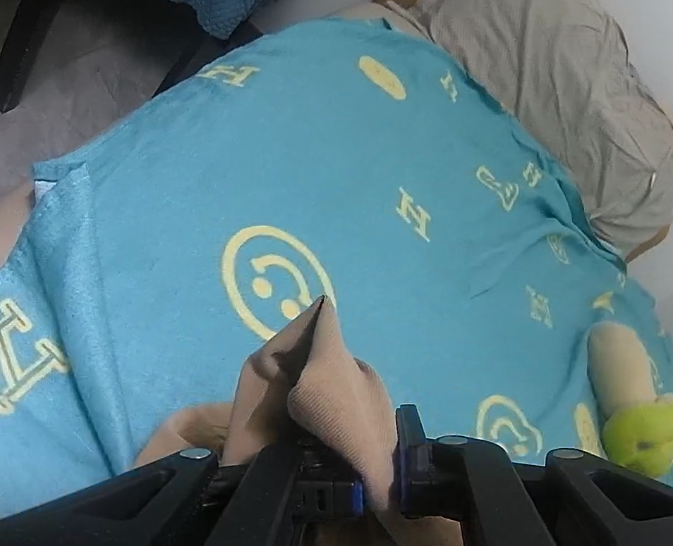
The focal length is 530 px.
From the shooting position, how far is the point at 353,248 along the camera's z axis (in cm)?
35.5

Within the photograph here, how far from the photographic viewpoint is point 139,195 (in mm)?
259

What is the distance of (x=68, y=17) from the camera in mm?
862

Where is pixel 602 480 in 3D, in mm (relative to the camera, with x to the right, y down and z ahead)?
(48, 38, 81)

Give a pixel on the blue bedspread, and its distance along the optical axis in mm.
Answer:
(347, 168), 413 mm

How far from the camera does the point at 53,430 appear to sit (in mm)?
161

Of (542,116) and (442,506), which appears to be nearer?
(442,506)

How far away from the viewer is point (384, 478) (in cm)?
10.5

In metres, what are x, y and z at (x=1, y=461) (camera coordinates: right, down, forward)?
(-0.113, 0.061, 0.141)

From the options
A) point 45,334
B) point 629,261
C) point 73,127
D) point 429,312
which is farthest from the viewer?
point 629,261

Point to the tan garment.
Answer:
[337, 400]

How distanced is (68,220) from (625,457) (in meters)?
0.555

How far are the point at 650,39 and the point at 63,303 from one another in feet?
4.002

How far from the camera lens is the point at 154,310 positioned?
22.3 cm

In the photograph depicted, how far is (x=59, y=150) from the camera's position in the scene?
2.358 feet

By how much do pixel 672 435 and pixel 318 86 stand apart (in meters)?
0.521

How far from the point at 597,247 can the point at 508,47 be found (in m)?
0.410

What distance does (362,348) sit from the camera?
11.93 inches
